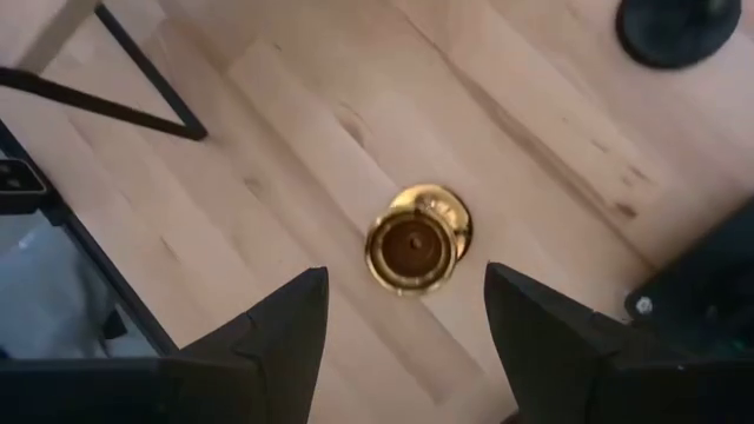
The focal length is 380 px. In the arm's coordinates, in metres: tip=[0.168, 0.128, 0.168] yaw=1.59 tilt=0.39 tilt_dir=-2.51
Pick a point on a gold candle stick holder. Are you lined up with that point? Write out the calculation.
Gold candle stick holder: pixel (415, 239)
Where the gripper would land: (445, 230)
Offset right in the picture ~ -0.022 m
Offset up in the picture ~ -0.008 m
Picture right, in the arm's axes = (cos(yaw), sin(yaw)) = (cos(1.59), sin(1.59)) = (-0.019, 1.000)
Picture up, in the arm's axes = (-sin(yaw), cos(yaw)) = (-1.000, -0.019)
Move = offset right * picture right + offset up * picture up = -0.022 * (-0.019, 1.000) + (-0.008) * (-1.000, -0.019) = (0.008, -0.022) m
Target = tip + move = (0.168, 0.128) + (0.008, -0.022) = (0.176, 0.106) m
Length of the move = sqrt(0.008**2 + (-0.022)**2) = 0.023 m
Lined up (within 0.02 m)? 0.023 >= 0.02, so no
